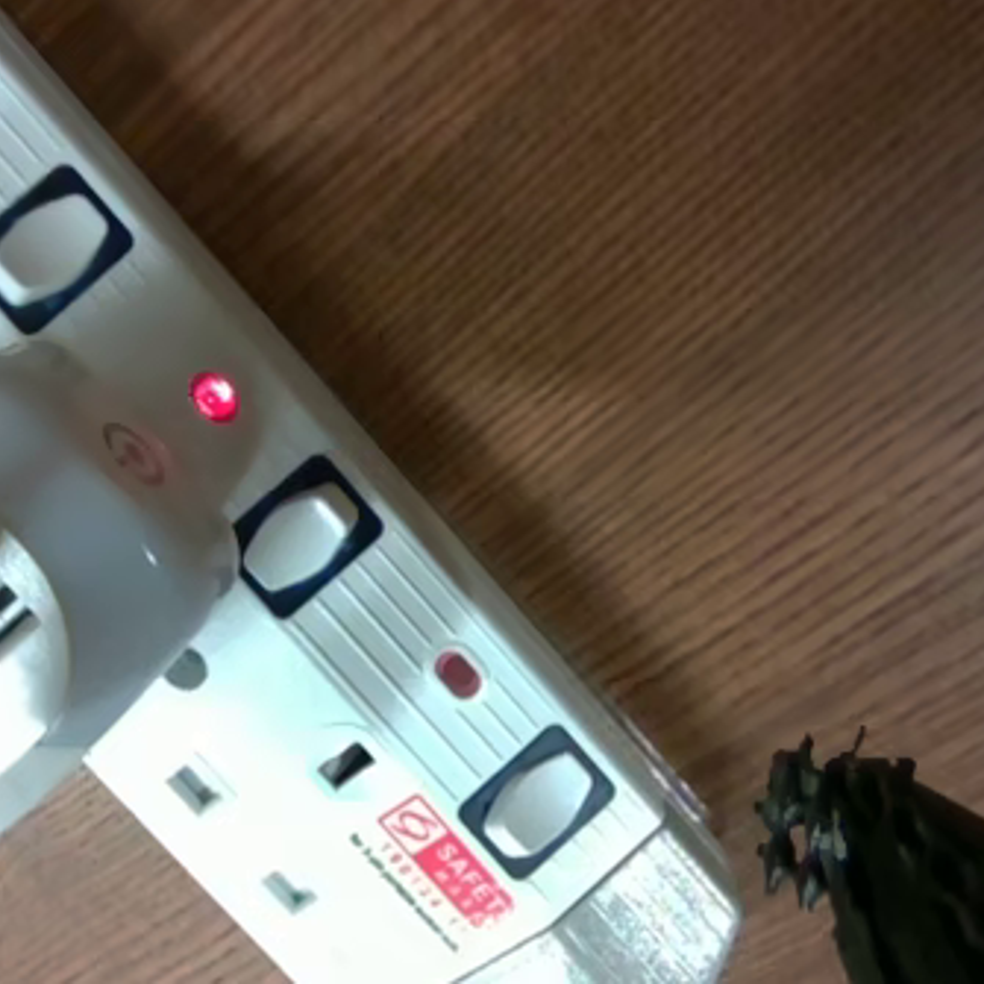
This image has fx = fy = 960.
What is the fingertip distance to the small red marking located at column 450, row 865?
5.8 cm

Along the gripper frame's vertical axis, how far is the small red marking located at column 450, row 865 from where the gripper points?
down by 4.6 cm

